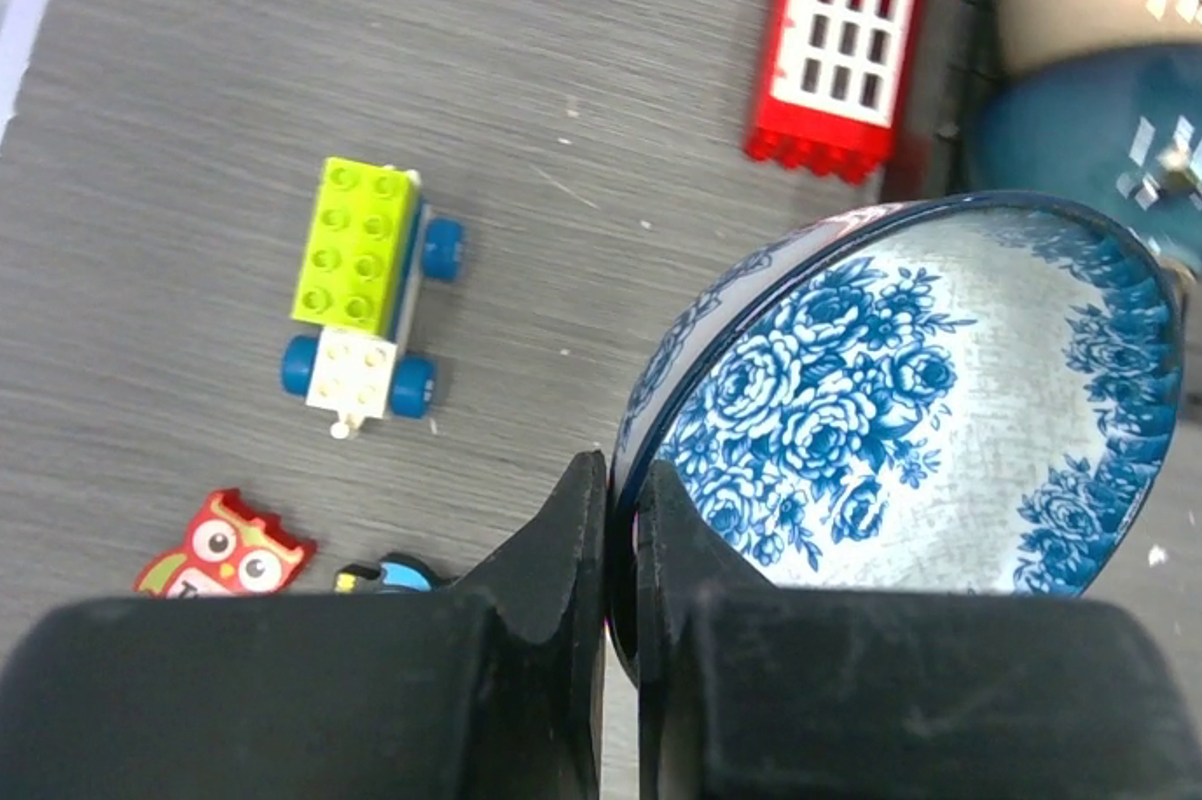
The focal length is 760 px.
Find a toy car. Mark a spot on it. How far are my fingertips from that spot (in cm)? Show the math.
Where the fingertips would meet: pixel (617, 478), depth ≈ 14.9 cm
Toy car: pixel (381, 243), depth ≈ 28.4 cm
Ahead = object depth - fingertip depth = 28.4 - 14.9 = 13.5 cm
Right of the fingertips ≈ -9.1 cm
Down from the fingertips ≈ -7.2 cm
Distance = √(ahead² + right² + down²) = √(13.5² + (-9.1)² + (-7.2)²) = 17.8 cm
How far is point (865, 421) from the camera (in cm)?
18.0
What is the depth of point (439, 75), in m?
0.36
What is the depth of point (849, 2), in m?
0.35
